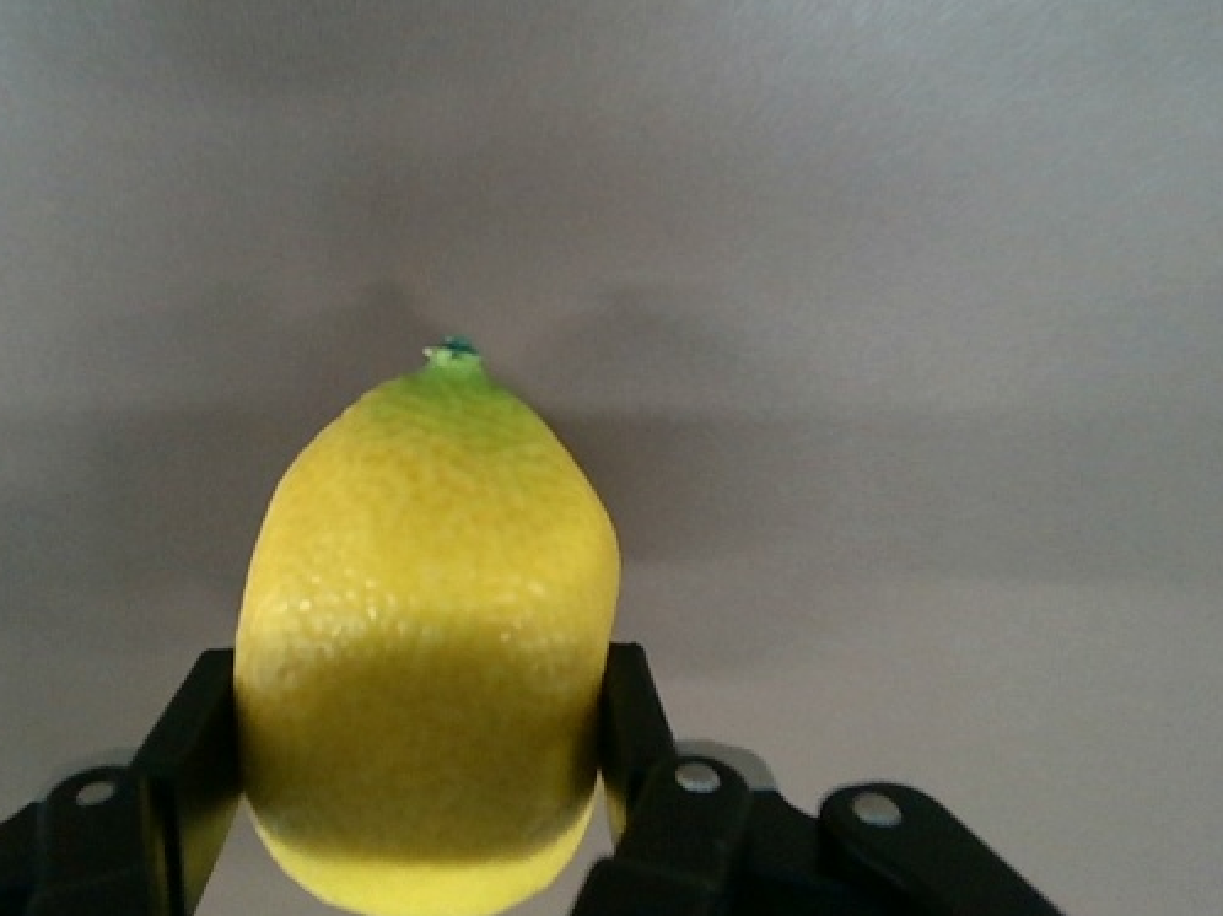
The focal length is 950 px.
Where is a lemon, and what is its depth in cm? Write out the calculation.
Location: (426, 610)
Endpoints: (242, 608), (605, 651)
Apparent size = sqrt((605 - 242)^2 + (651 - 608)^2) = 366 px
True size: about 5.7 cm
Depth = focal length * true size / apparent size = 950 * 5.7 / 366 = 14.8 cm
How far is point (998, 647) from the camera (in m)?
0.201
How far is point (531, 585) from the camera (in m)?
0.143
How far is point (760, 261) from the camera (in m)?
0.176
